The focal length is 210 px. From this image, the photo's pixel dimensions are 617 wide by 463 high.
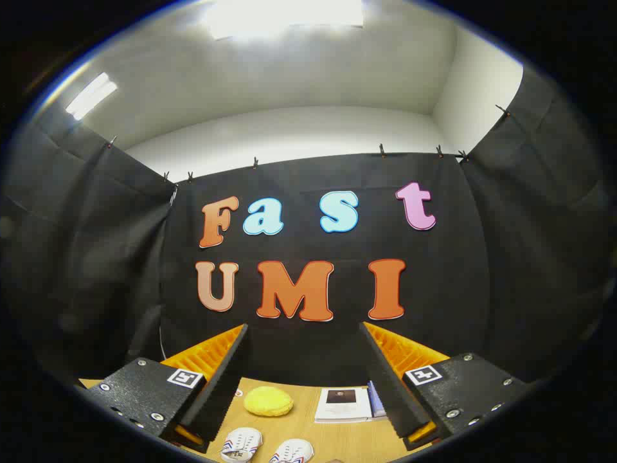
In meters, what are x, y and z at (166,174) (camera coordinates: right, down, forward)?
(-1.188, -0.565, 1.429)

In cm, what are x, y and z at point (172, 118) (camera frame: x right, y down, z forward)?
(-190.2, -186.2, 209.5)

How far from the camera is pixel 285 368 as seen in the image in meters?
0.787

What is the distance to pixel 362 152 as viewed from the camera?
4.086 feet

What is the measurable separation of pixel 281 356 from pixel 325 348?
21.6 centimetres

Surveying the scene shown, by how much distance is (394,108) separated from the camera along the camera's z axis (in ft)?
6.656

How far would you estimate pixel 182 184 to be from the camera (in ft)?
4.852

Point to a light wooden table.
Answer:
(339, 440)

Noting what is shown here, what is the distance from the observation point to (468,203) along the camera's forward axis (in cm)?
88.0

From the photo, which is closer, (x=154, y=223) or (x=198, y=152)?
(x=154, y=223)

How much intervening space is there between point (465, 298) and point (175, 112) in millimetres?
3596

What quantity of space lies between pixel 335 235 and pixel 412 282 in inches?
17.35

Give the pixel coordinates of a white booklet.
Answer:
(343, 403)

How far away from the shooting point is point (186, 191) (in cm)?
141.7

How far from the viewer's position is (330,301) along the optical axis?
88.1 centimetres

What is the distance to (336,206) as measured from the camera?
1051mm

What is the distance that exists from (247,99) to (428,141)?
213.3cm

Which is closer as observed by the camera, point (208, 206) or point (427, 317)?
point (427, 317)

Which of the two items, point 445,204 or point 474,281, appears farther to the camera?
point 445,204
